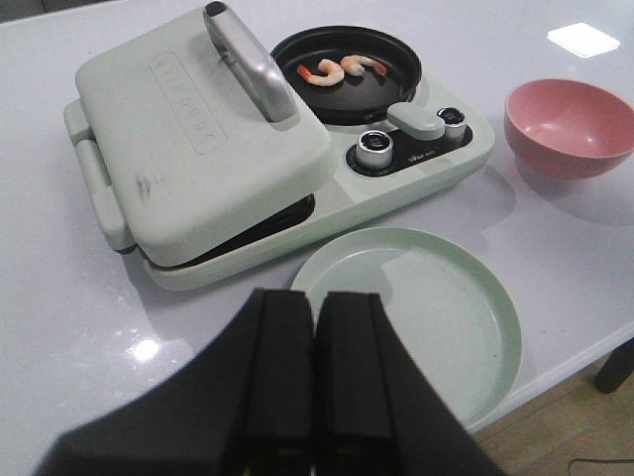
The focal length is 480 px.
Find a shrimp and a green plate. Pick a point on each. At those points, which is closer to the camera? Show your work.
Shrimp: at (353, 63), depth ≈ 54.5 cm
Green plate: at (450, 309), depth ≈ 40.7 cm
Depths: 40.7 < 54.5
Answer: green plate
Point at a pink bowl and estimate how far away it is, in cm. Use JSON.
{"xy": [569, 128], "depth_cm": 55.9}
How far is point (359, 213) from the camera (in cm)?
42.7
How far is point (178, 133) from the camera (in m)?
0.391
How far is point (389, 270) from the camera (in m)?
0.432
